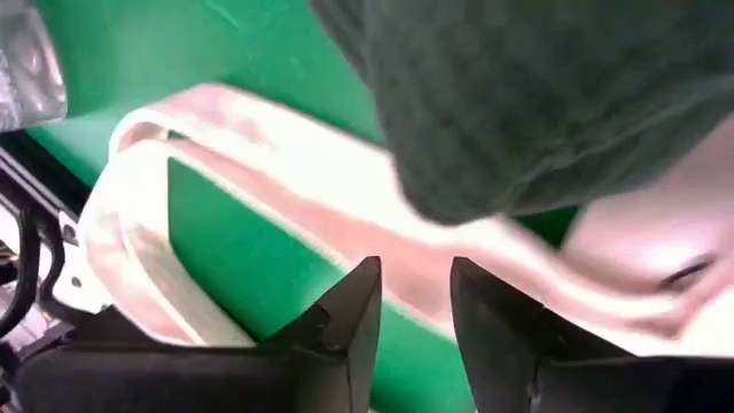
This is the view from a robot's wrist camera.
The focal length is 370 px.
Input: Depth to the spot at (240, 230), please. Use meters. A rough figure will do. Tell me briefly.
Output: The spot at (240, 230) appears at a camera distance of 0.18 meters.
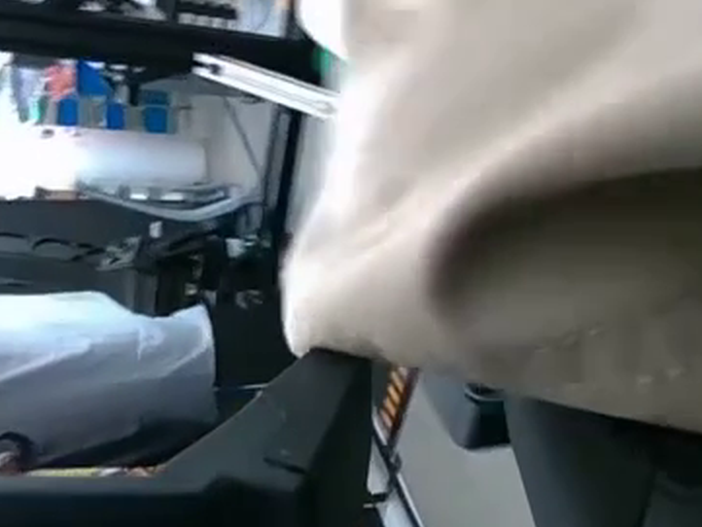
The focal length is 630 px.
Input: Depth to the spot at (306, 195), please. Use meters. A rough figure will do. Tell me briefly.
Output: The spot at (306, 195) appears at a camera distance of 0.63 meters.
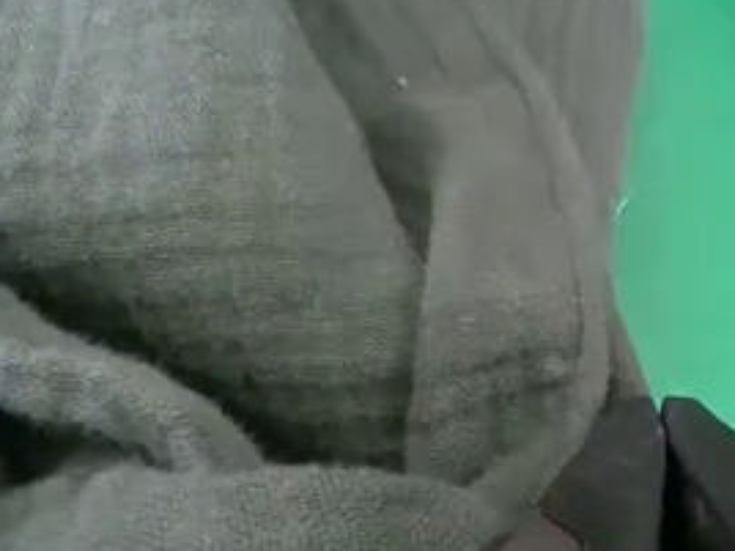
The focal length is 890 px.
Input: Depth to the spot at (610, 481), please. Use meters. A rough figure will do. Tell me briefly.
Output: The spot at (610, 481) appears at a camera distance of 0.08 meters.
